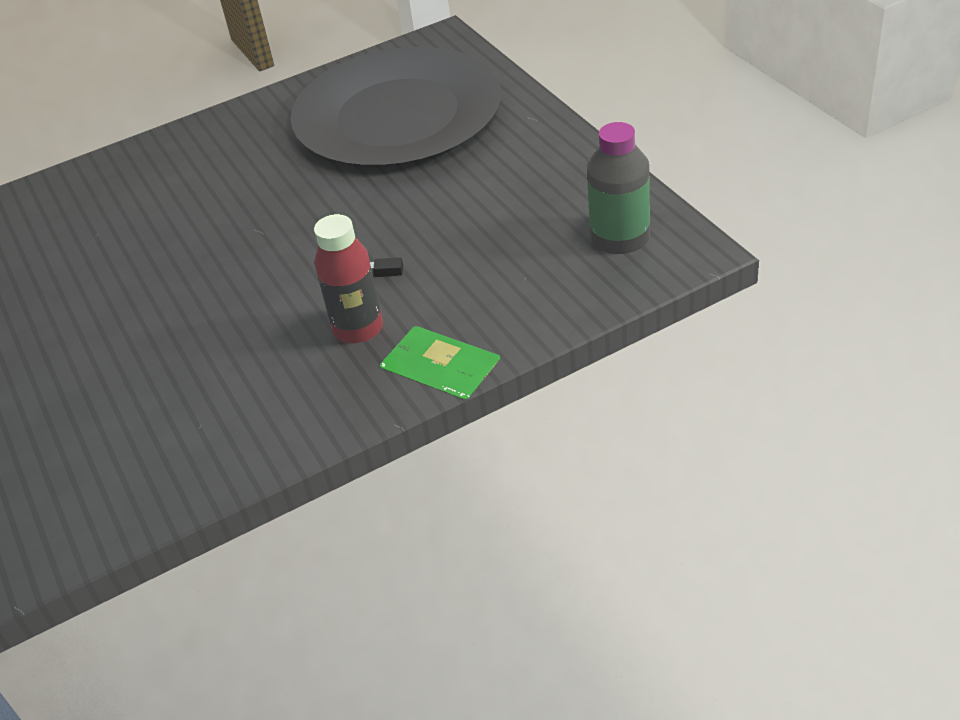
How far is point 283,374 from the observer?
0.97 meters

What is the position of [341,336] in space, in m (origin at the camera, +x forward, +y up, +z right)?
(0.988, 0.020, -0.116)

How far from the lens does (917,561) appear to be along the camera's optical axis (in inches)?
72.81

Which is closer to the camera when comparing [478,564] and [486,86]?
[486,86]

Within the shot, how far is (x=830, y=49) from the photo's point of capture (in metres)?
2.63

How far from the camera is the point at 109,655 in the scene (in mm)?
1885

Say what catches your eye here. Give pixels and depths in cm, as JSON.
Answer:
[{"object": "card", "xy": [440, 362], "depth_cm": 96.1}]

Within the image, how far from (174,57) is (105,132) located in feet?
1.20

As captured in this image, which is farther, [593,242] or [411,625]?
[411,625]

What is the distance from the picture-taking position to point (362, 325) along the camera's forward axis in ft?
3.21

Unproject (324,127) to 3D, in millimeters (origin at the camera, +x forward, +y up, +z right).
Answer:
(1213, 239, -160)

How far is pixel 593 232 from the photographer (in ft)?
3.40

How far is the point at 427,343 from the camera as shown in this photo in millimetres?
978

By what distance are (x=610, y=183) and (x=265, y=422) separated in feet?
1.13

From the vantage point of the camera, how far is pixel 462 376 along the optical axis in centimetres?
94.7

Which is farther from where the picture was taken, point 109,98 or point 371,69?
point 109,98

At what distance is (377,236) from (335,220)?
6.13 inches

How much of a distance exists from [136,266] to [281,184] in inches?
6.52
